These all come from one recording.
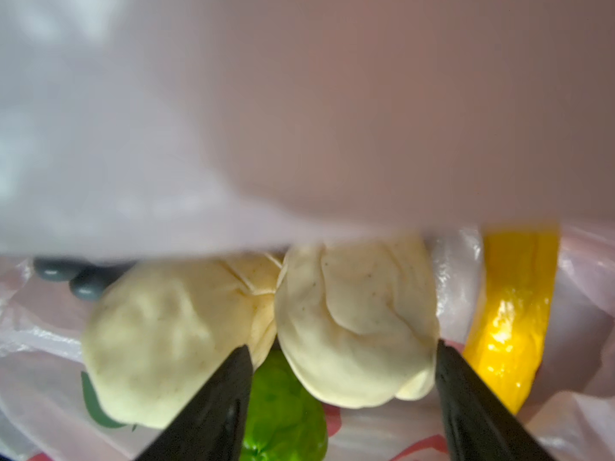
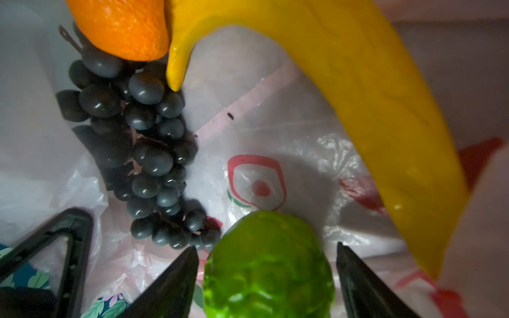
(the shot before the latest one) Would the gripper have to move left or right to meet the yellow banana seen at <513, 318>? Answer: Right
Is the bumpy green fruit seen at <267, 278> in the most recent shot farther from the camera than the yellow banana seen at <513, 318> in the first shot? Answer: No
